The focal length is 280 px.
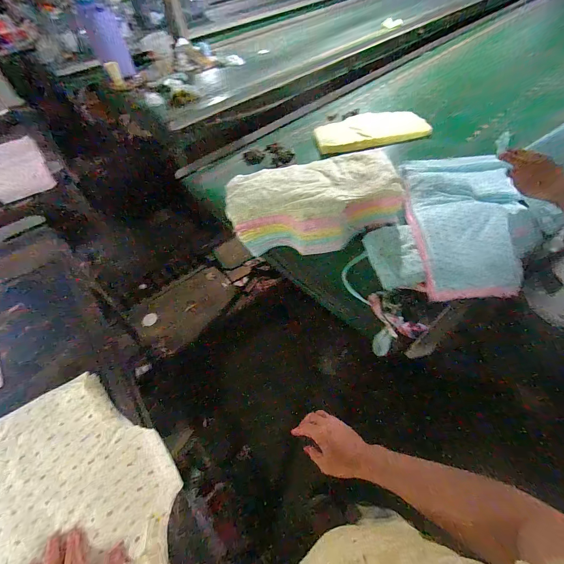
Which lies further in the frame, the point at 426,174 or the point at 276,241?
the point at 426,174

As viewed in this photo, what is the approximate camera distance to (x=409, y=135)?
123.6 centimetres

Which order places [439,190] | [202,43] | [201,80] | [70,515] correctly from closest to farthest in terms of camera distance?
1. [70,515]
2. [439,190]
3. [201,80]
4. [202,43]

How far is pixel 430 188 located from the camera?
1.012 metres

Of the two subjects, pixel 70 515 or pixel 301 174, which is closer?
pixel 70 515

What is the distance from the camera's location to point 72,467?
1.689 feet

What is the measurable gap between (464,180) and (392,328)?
66.7 cm

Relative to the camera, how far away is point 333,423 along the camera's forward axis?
1.812ft

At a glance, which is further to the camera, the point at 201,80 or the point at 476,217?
the point at 201,80

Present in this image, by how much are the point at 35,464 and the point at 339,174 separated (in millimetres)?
1012

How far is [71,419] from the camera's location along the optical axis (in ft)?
1.875

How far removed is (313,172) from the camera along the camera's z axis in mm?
899

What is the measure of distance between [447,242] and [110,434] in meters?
0.967

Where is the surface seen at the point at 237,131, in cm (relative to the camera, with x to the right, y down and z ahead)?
(-29.2, -99.0, 181.1)

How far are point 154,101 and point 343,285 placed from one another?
1681mm

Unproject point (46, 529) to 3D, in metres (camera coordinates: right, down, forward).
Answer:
(-0.389, 0.410, 0.456)

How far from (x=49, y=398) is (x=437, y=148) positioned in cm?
177.1

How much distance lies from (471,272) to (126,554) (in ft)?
3.056

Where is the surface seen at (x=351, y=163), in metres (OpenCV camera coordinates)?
(0.231, -0.391, 0.910)

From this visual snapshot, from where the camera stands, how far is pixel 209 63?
2.121m

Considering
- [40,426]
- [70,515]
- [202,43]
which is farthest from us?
[202,43]

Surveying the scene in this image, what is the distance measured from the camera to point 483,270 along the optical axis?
729 mm

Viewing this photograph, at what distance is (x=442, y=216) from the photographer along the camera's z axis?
89.7cm
